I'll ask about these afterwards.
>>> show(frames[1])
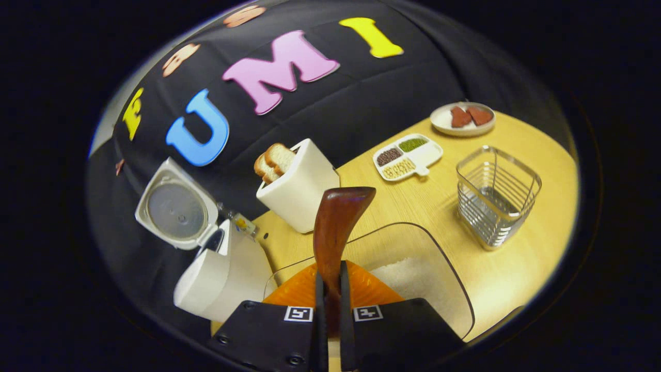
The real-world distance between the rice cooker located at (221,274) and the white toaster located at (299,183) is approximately 22.6 centimetres.
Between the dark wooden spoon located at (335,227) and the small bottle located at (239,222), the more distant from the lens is the small bottle.
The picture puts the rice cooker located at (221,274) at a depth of 17.7 centimetres.
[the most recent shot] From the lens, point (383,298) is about 7.4 centimetres away.
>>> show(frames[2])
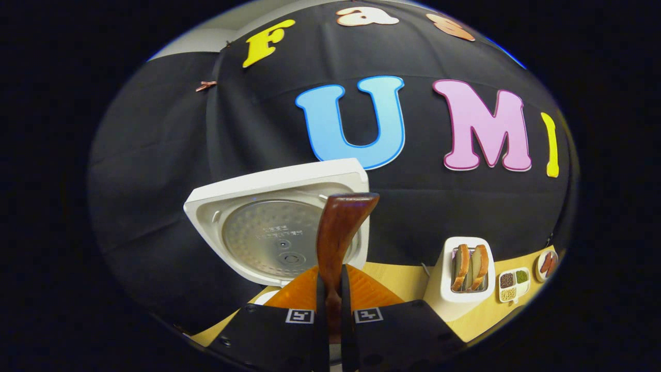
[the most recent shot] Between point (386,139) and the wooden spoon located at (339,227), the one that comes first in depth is the wooden spoon located at (339,227).
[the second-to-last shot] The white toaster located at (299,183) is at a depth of 30.3 centimetres.
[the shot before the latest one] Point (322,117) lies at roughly 54.6 centimetres from the camera.
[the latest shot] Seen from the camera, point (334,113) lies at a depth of 46.9 centimetres.
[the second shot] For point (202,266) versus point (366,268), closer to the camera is point (366,268).
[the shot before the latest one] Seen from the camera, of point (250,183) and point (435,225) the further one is point (250,183).
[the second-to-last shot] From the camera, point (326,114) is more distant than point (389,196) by 21.5 centimetres.
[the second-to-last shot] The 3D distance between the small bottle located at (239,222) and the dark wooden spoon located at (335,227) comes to 55.6 centimetres.
